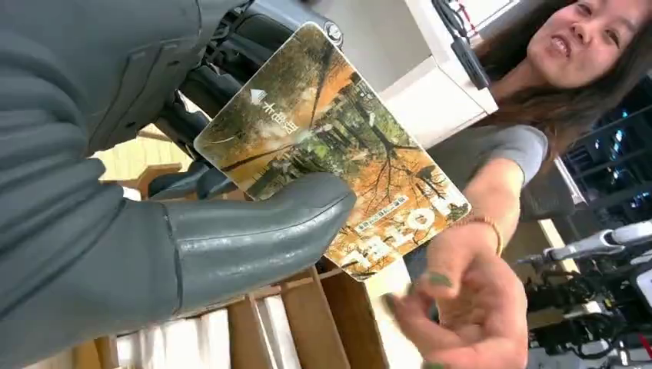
What distance is the surface at <536, 204> from the camera at? Roughly is fine. Reply in plain English.
Answer: The depth of the surface at <536, 204> is 81 cm.
distance camera the surface at <570, 354>
Roughly is fine. Reply in plain English.
Answer: Relative to the camera, the surface at <570, 354> sits at a depth of 149 cm.
the camera and the surface at <536, 298> less than 230 cm apart?
Answer: Yep
Compute the depth of the surface at <598, 43> in camera coordinates. Roughly is fine. Reply in plain English.
Answer: From where the picture was taken, the surface at <598, 43> is about 53 cm away.
Of the surface at <463, 118> and the surface at <170, 154>, which is a longer way from the camera? Reply in plain English.
Answer: Between the surface at <463, 118> and the surface at <170, 154>, the greater distance from the camera belongs to the surface at <463, 118>.
For this image, determine the depth of the surface at <228, 350>. Roughly is fine. Reply in plain English.
Answer: Seen from the camera, the surface at <228, 350> lies at a depth of 23 cm.
Roughly how far is the surface at <463, 118> from the surface at <536, 298> in the actual scene? Roughly is fine. Reply in plain English.
Answer: In the real scene, the surface at <463, 118> and the surface at <536, 298> are separated by 162 cm, point to point.
How far would I have to move to get from the surface at <228, 350> to the surface at <170, 154> in a straight line? Roughly is fine. Reply in plain English.
Answer: From the surface at <228, 350> to the surface at <170, 154> it is 20 cm.
